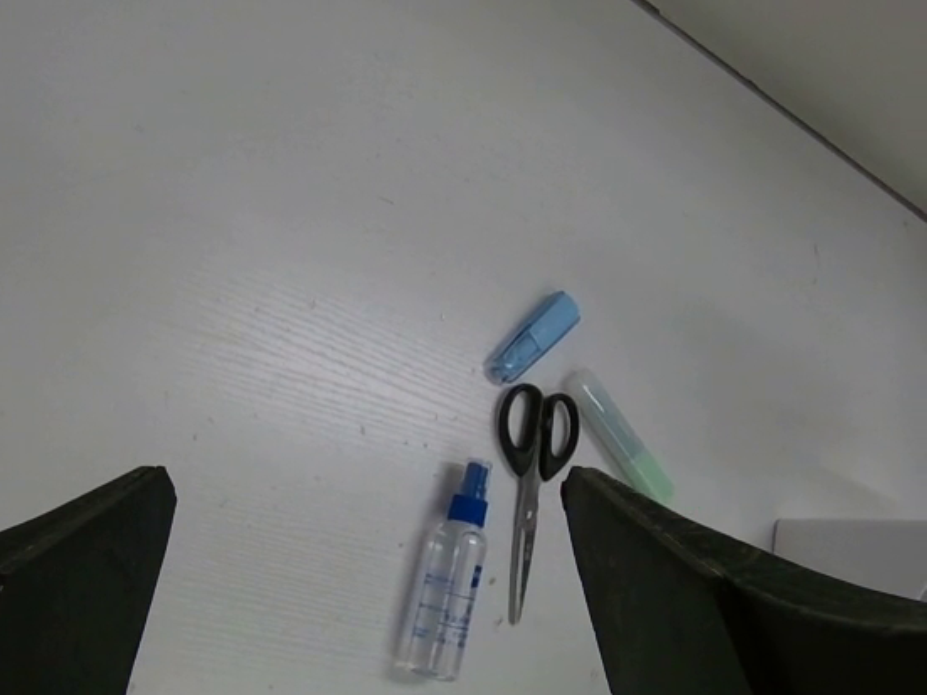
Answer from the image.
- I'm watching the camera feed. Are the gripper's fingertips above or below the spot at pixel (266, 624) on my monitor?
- In the picture, the gripper's fingertips are above the spot at pixel (266, 624).
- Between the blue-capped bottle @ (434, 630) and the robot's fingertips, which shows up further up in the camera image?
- The robot's fingertips are further up in the camera image.
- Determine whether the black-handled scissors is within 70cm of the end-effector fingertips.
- Yes
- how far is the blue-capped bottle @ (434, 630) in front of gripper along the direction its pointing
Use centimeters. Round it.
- 6cm.
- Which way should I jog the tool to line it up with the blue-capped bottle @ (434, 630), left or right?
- The blue-capped bottle @ (434, 630)? right.
